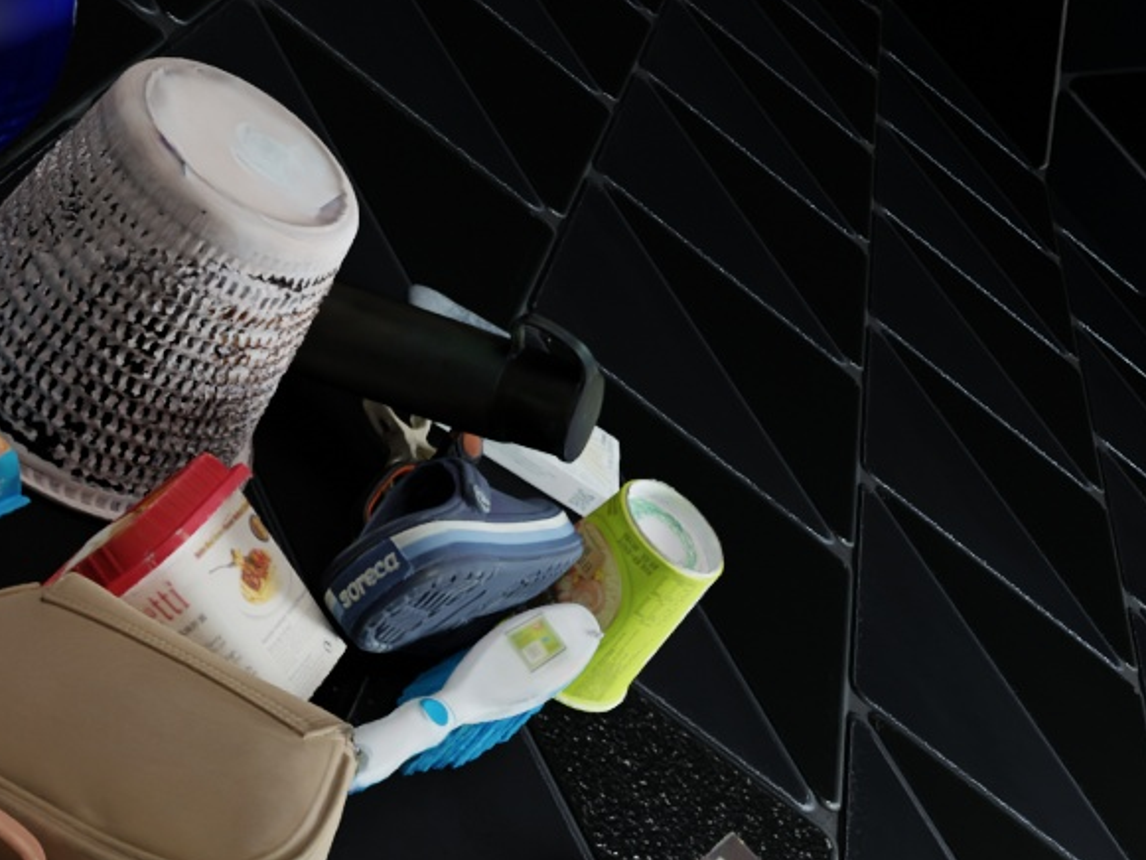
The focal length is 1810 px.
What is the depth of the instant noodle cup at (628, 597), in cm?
114.3
